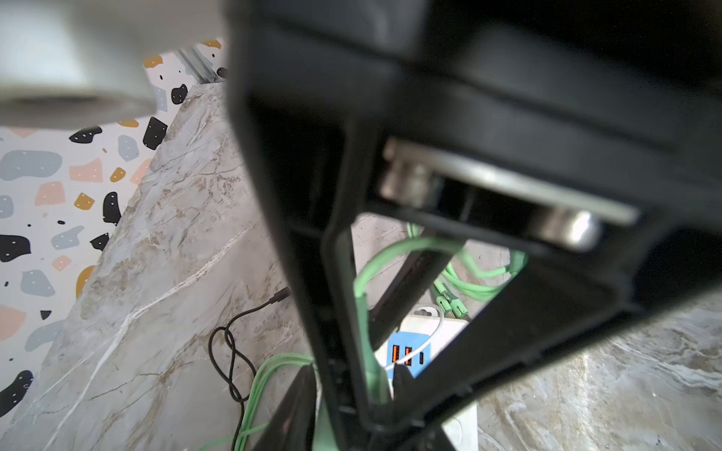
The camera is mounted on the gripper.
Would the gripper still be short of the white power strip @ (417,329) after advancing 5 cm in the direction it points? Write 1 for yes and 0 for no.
1
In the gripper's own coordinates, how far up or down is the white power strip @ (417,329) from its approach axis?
Move the gripper 7.0 cm down.
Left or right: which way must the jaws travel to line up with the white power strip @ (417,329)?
Looks like right.
